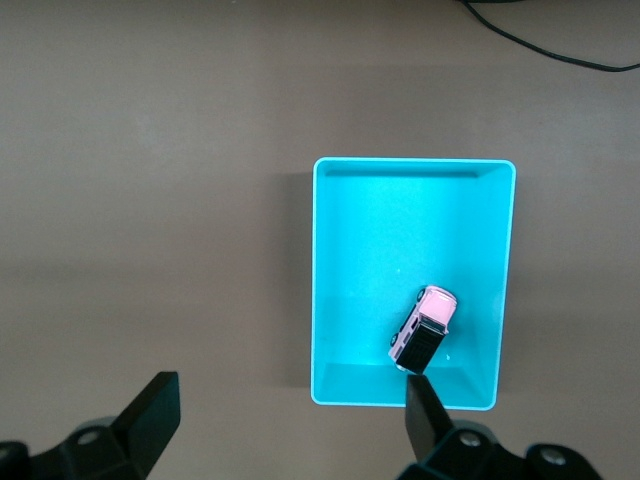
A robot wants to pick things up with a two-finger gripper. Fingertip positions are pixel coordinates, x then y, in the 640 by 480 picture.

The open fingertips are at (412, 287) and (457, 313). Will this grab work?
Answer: No

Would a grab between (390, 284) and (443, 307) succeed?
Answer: No

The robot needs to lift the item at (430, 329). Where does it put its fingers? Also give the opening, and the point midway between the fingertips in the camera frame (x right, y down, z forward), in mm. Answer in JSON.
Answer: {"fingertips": [[398, 317], [445, 342]], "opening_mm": 78, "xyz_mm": [144, 128, 558]}

